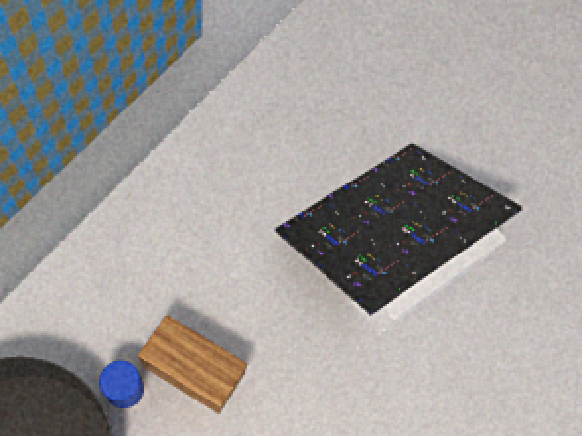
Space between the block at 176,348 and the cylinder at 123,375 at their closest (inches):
0.3
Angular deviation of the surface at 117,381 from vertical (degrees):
90
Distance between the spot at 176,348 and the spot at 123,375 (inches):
1.7
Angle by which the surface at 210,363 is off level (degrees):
0
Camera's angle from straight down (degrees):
24
